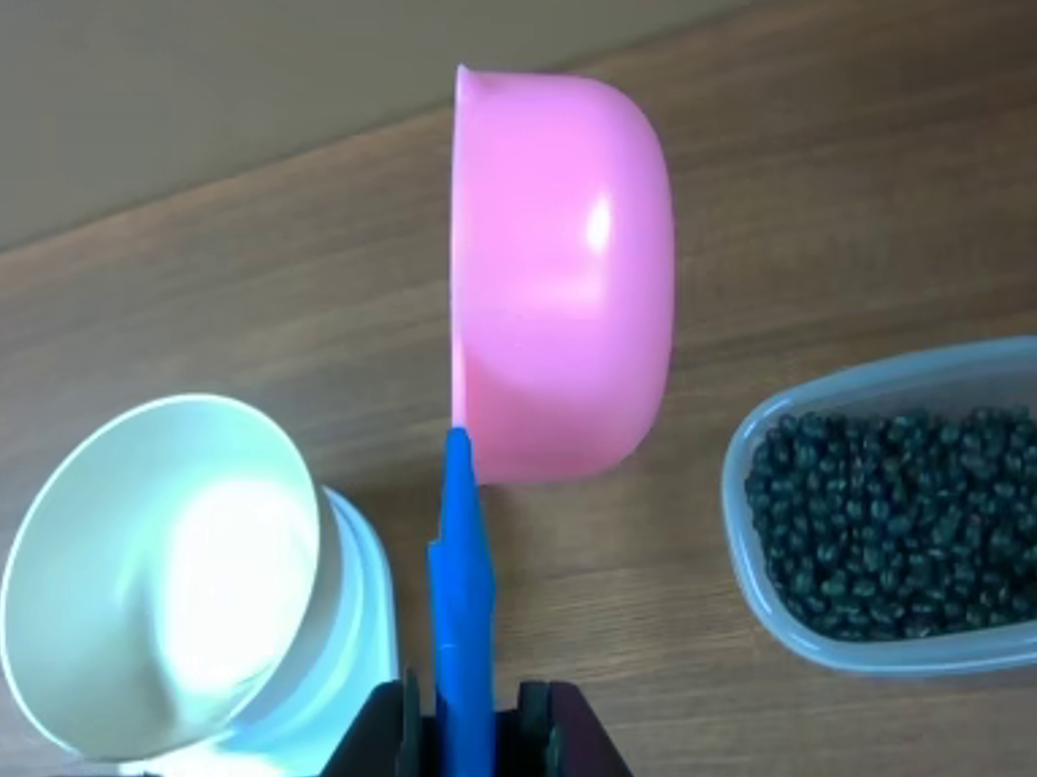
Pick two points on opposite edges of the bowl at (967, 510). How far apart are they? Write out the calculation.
Actual size ≈ 12.2 cm
Edge pixels: (941, 350), (994, 666)
Apparent size = sqrt((994 - 941)^2 + (666 - 350)^2) = 320 px
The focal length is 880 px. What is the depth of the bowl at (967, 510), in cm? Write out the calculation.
Distance from the camera = focal length * actual size / apparent size = 880 * 12.2 / 320 = 33.5 cm
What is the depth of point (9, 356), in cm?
63.0
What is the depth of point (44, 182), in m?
0.628
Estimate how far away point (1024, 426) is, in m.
0.364
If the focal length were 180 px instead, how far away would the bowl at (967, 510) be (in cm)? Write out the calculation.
Distance from the camera = focal length * actual size / apparent size = 180 * 12.2 / 320 = 6.9 cm
